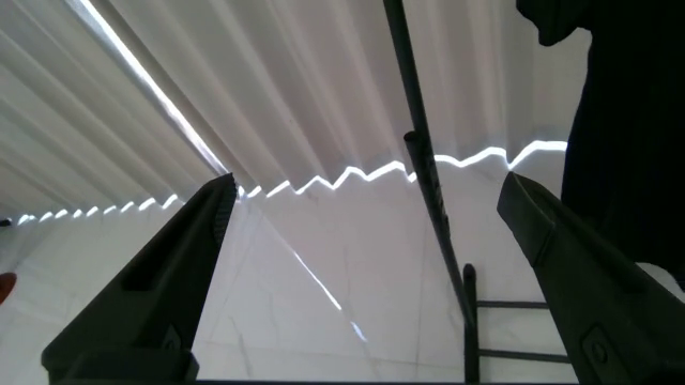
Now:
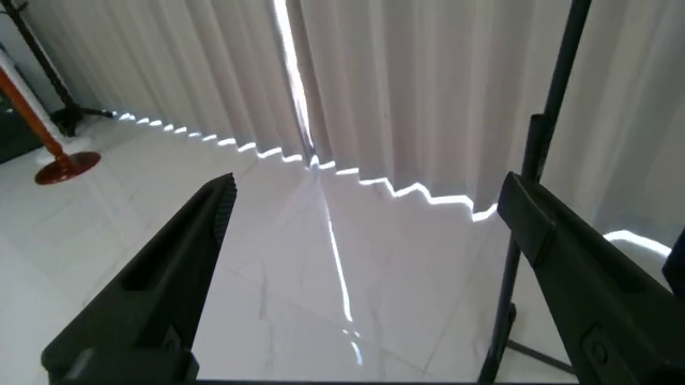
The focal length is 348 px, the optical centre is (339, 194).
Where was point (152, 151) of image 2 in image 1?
[70, 245]
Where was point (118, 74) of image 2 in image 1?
out of view
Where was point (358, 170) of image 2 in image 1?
[288, 182]
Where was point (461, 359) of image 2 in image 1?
[444, 336]
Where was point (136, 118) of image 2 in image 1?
[36, 216]
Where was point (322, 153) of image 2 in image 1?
[245, 182]
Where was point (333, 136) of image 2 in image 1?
[246, 163]
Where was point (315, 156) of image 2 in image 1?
[240, 187]
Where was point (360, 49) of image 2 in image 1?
[234, 73]
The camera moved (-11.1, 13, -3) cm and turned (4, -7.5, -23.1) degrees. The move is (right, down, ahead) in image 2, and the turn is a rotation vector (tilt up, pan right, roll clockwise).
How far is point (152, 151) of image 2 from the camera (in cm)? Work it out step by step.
In image 1: (70, 245)
Lens distortion: small
Without the rotation = (70, 245) rotated by (-4, 7.5, 23.1) degrees = (132, 172)
Shift in y = 172 - 151 = 21 px
Pixels from centre = 172 - 194 = -22 px
Depth = (focal length * move down - pixels from centre * move ahead) / shift = (348 * 13 - (-22) * (-3)) / 21 = (4524 - 66) / 21 = 4458 / 21 = 212.3 cm
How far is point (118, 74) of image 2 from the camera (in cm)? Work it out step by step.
In image 1: out of view, so can't triangulate
Estimated depth ≈ 228.5 cm
